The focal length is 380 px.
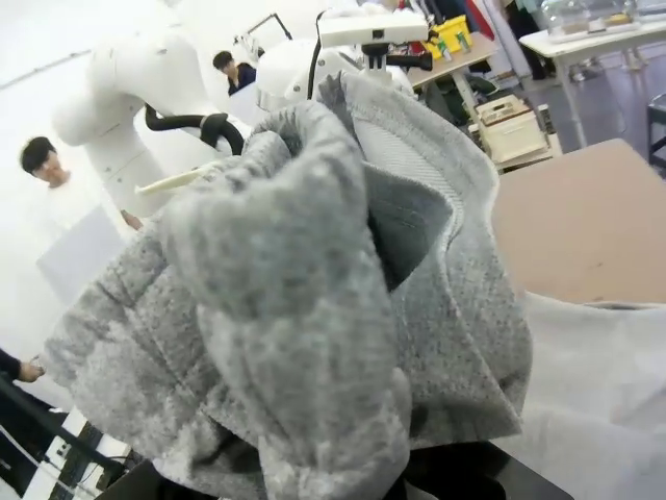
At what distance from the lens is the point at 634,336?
11.48 inches

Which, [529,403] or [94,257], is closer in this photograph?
[529,403]

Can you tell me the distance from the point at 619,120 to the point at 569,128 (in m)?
0.418

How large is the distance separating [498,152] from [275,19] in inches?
63.61

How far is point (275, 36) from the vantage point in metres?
2.133

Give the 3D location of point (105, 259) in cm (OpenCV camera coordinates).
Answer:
(-66.8, -0.1, 96.9)

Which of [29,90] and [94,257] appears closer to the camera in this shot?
[94,257]

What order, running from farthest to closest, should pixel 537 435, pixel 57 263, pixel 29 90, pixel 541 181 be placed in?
1. pixel 29 90
2. pixel 57 263
3. pixel 541 181
4. pixel 537 435

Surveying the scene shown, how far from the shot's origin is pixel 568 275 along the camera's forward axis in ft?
1.330

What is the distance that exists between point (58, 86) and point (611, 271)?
3.663 metres

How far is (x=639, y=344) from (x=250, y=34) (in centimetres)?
259.0

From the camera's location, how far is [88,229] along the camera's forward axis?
3.149 feet

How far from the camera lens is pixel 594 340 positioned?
0.321 metres

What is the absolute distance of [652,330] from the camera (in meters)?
0.281

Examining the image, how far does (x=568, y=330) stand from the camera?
351mm

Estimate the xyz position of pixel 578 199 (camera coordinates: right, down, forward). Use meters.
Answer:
(0.380, -0.094, 0.495)

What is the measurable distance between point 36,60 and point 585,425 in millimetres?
3896

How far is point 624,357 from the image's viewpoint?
0.284 m

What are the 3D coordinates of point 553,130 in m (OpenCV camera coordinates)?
(1.021, -0.601, 1.476)

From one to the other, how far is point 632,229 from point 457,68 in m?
1.664

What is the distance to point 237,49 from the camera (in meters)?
2.345

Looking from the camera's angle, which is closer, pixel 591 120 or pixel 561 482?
pixel 561 482

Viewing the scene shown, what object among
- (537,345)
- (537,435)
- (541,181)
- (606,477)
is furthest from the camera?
(541,181)
